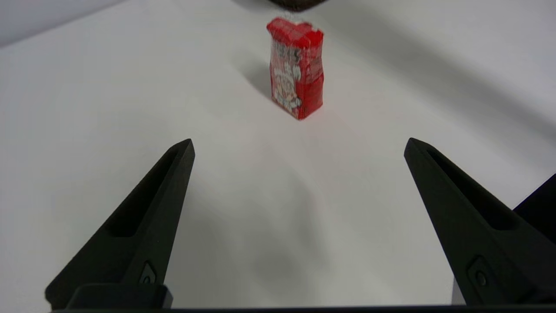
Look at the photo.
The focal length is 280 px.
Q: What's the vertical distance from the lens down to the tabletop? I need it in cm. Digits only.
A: 21.8
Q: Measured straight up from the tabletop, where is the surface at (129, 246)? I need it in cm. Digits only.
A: 15.3
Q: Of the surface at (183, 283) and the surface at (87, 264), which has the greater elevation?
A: surface at (87, 264)
